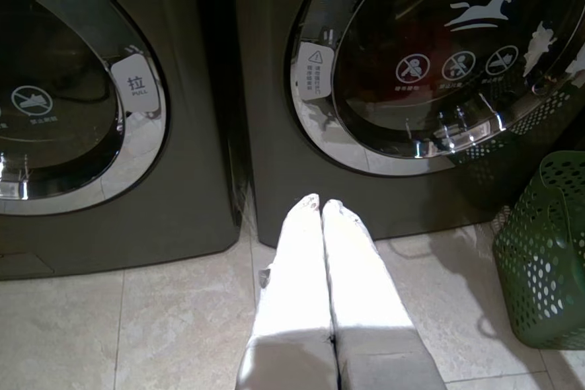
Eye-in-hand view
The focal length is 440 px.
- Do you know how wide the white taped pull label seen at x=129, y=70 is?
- 0.055 m
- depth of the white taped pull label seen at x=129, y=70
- 0.624 m
